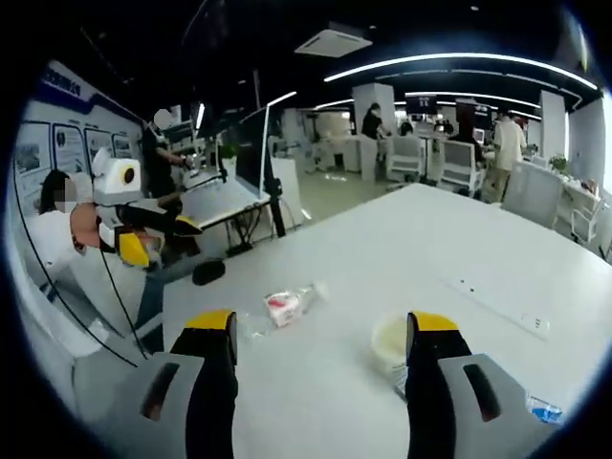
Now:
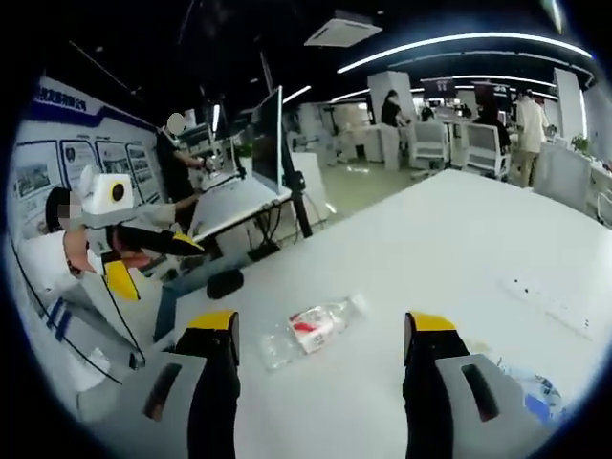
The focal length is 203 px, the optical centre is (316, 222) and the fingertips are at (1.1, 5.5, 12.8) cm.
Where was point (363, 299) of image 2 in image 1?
[326, 289]
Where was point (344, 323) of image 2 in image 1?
[307, 304]
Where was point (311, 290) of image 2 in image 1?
[284, 279]
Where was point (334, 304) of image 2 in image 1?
[300, 290]
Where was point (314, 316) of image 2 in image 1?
[284, 296]
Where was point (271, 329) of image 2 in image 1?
[248, 308]
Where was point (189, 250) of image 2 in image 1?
[190, 231]
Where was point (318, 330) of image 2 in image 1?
[287, 306]
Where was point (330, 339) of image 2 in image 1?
[296, 316]
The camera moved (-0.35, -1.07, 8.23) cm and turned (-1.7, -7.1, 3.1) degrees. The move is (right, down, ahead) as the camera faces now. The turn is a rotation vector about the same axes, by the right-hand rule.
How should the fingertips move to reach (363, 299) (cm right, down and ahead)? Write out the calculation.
Match in image 1: (326, 289)
Lens distortion: too large to triangulate
Depth ≈ 32.5 cm
Right of the camera ≈ 8.0 cm
Down from the camera ≈ 13.2 cm
From the fingertips = (right, down, depth) − fingertips = (8.0, 13.2, 32.5) − (1.1, 5.5, 12.8) = (6.9, 7.7, 19.7) cm
Is that point where the fingertips would close? no
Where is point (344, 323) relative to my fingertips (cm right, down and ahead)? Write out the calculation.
Match in image 1: (307, 304)
Lens distortion: too large to triangulate
Depth ≈ 26.3 cm
Right of the camera ≈ 4.0 cm
Down from the camera ≈ 14.5 cm
From the fingertips = (right, down, depth) − fingertips = (4.0, 14.5, 26.3) − (1.1, 5.5, 12.8) = (2.9, 9.0, 13.5) cm
Is that point where the fingertips would close? no
